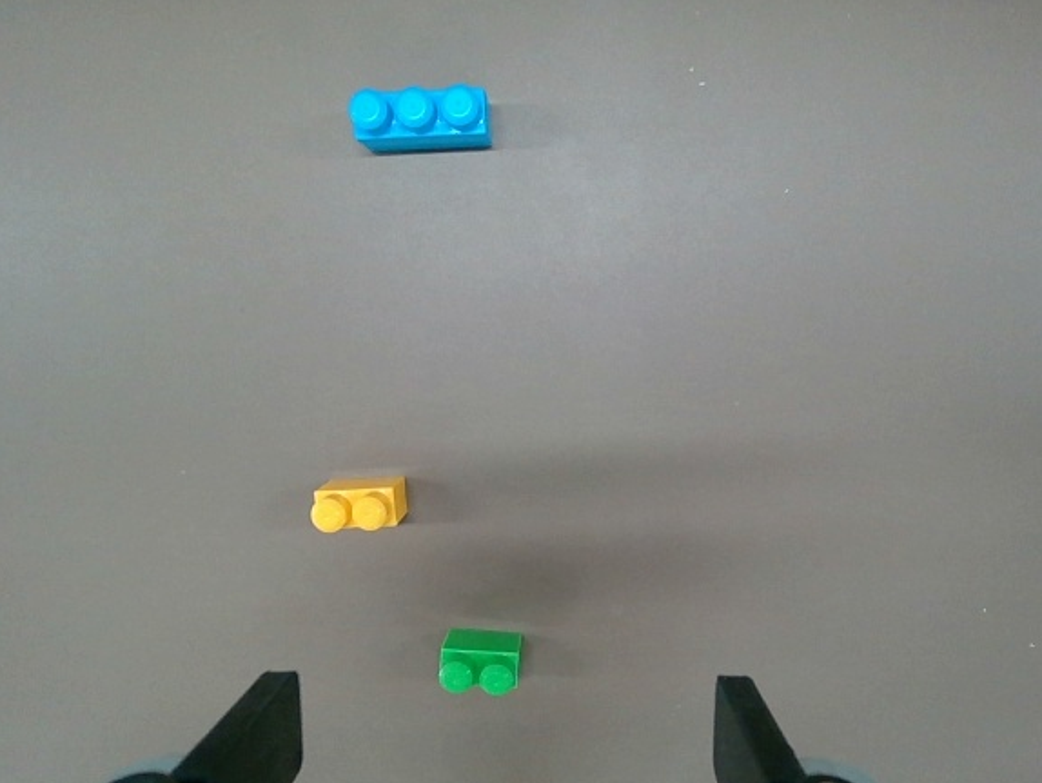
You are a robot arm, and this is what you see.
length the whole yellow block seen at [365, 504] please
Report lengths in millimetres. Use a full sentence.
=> End to end, the whole yellow block seen at [365, 504] spans about 69 millimetres.
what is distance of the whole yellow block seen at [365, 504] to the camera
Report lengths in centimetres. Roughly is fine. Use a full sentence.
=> The depth of the whole yellow block seen at [365, 504] is 53 centimetres.
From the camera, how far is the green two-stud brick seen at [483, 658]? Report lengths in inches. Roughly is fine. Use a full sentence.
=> The range from the camera to the green two-stud brick seen at [483, 658] is 22 inches.
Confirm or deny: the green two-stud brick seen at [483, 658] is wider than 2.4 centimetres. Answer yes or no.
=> Yes.
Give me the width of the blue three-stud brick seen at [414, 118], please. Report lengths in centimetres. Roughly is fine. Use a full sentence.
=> Width-wise, the blue three-stud brick seen at [414, 118] comes in at 4 centimetres.
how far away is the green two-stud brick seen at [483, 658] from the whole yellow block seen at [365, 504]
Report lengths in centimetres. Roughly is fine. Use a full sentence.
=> Between the whole yellow block seen at [365, 504] and the green two-stud brick seen at [483, 658], the distance is 16 centimetres.
